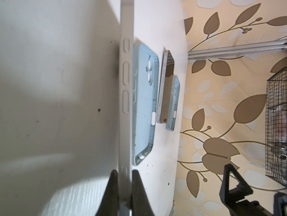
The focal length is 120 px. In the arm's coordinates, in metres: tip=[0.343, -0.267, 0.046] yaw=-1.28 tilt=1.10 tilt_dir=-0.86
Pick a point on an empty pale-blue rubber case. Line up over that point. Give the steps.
Empty pale-blue rubber case: at (143, 111)
Where the gripper would land: (94, 167)
Offset right in the image ≈ 0.100 m
Offset up in the image ≈ 0.035 m
Image right, in the arm's axes = (cos(yaw), sin(yaw)) = (cos(-1.28), sin(-1.28)) = (0.287, -0.958)
Image up, in the arm's axes = (-sin(yaw), cos(yaw)) = (0.958, 0.287)
Move = offset right × image right + offset up × image up = 0.100 × (0.287, -0.958) + 0.035 × (0.958, 0.287) = (0.062, -0.086) m
Goal = tip + move = (0.343, -0.267) + (0.062, -0.086) = (0.405, -0.353) m
Length of the move = √(0.062² + (-0.086)²) = 0.106 m
Lined up to begin with (within 0.02 m)? 0.106 ≥ 0.02, so no
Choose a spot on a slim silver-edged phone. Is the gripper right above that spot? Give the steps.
Slim silver-edged phone: at (126, 72)
Where the gripper would land: (94, 167)
Offset right in the image ≈ -0.015 m, after correcting for the viewing angle (in raw pixels, the point is right of the landing spot)
Offset up in the image ≈ 0.070 m
Image right, in the arm's axes = (cos(yaw), sin(yaw)) = (cos(-1.28), sin(-1.28)) = (0.287, -0.958)
Image up, in the arm's axes = (-sin(yaw), cos(yaw)) = (0.958, 0.287)
Move = offset right × image right + offset up × image up = -0.015 × (0.287, -0.958) + 0.070 × (0.958, 0.287) = (0.063, 0.034) m
Goal = tip + move = (0.343, -0.267) + (0.063, 0.034) = (0.406, -0.233) m
Length of the move = √(0.063² + 0.034²) = 0.072 m
Lined up (within 0.02 m)? 0.072 ≥ 0.02, so no
